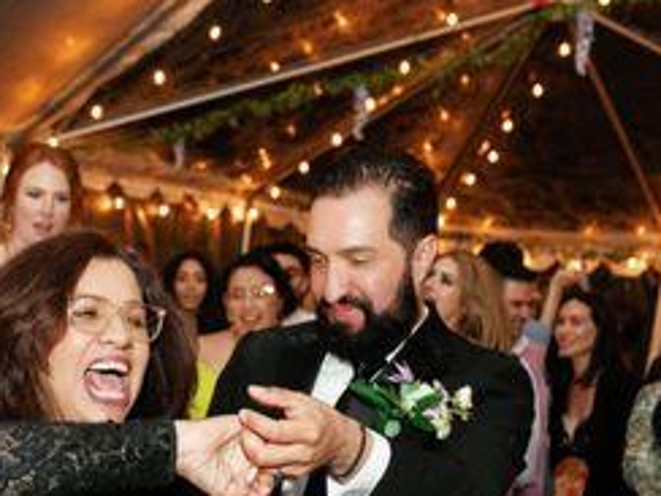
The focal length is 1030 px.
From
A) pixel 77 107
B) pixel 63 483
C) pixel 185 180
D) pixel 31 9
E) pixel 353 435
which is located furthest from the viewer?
pixel 185 180

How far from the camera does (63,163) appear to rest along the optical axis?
325 centimetres

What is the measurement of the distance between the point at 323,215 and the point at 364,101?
7412 mm

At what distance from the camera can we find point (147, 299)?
1806mm

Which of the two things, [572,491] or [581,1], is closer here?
[572,491]

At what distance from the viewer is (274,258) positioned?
4752mm

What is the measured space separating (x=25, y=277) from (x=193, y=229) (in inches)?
372

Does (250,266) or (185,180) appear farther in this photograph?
(185,180)

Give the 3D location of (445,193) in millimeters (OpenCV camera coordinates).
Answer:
(1248, -583, 12129)

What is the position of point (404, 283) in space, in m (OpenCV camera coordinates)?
(0.14, 0.07, 2.06)

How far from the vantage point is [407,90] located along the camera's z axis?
10.0m

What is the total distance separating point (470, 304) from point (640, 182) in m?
7.48

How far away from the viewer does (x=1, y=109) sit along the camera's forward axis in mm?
8387

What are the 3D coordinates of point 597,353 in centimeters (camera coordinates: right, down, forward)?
(142, 59, 590)

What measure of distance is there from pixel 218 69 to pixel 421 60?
190 centimetres

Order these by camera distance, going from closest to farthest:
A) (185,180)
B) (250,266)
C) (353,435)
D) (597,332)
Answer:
(353,435)
(250,266)
(597,332)
(185,180)

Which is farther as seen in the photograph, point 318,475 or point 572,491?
point 572,491

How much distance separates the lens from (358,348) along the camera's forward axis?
204 cm

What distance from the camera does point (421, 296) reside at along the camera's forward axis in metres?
2.11

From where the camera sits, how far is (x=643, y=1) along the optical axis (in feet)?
28.0

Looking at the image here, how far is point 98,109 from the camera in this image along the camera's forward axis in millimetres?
8674

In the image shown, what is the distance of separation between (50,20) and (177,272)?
7.44 feet

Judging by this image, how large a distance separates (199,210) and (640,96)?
4.35 metres
